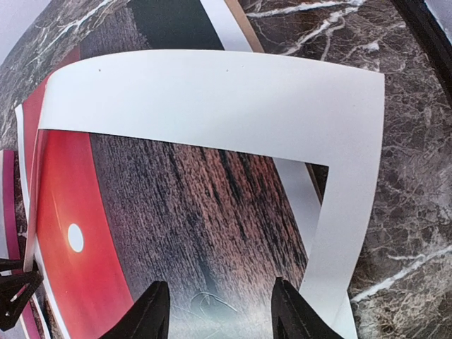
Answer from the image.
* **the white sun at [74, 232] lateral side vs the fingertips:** Left
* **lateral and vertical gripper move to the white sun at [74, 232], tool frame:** 134 mm left, 46 mm down
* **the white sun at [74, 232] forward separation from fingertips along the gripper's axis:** 84 mm
